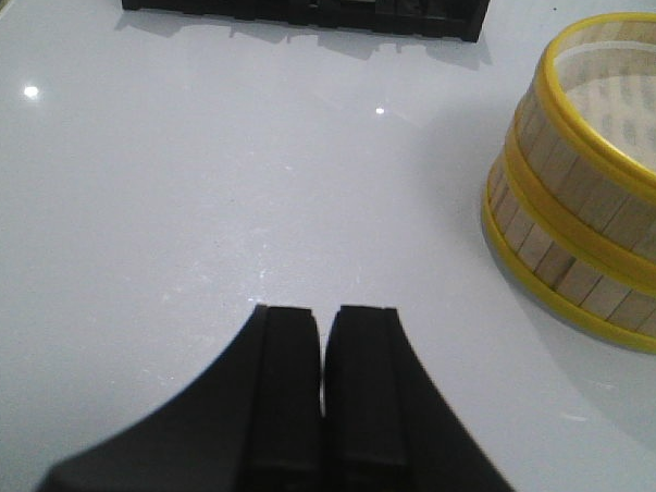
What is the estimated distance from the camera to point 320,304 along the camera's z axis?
36.9 centimetres

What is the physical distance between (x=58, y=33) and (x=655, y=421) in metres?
0.625

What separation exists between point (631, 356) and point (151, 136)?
16.03 inches

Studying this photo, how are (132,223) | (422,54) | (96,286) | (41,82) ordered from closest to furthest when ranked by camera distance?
(96,286) < (132,223) < (41,82) < (422,54)

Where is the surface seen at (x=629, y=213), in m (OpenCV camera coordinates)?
(0.169, -0.018, 0.303)

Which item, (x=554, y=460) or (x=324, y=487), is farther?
(x=554, y=460)

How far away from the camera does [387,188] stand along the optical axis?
17.63 inches

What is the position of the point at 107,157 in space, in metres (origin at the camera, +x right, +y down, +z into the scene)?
(-0.183, -0.074, 0.442)

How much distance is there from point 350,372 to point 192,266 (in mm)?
305

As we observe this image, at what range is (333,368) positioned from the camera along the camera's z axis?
0.100 meters

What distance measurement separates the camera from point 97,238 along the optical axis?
1.271 feet

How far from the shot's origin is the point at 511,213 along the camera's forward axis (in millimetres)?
385

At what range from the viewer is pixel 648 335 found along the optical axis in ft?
1.163

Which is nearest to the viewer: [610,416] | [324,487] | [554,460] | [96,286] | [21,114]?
[324,487]

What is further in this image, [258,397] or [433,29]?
[433,29]

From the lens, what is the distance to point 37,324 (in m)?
0.341

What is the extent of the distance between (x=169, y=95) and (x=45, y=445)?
12.80 inches

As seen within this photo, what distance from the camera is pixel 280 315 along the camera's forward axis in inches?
4.34

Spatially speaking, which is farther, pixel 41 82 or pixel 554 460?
pixel 41 82

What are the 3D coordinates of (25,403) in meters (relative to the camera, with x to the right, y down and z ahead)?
(-0.173, 0.090, 0.309)

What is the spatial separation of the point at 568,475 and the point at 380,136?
30.5cm

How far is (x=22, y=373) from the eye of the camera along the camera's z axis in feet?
1.050

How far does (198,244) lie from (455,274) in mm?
191
